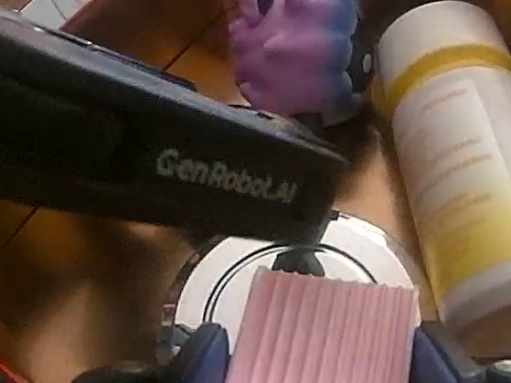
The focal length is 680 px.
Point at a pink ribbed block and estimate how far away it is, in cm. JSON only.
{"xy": [323, 350], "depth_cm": 13.1}
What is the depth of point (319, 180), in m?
0.12
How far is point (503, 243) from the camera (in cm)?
16.4
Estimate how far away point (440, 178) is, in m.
0.18
